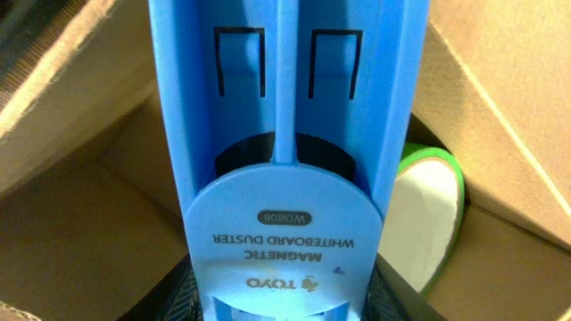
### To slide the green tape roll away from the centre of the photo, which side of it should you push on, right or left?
left

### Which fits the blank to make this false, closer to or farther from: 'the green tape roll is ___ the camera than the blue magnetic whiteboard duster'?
closer to

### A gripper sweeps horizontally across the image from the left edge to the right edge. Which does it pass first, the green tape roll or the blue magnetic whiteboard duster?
the blue magnetic whiteboard duster

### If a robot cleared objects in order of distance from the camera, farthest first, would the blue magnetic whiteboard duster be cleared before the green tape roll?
no

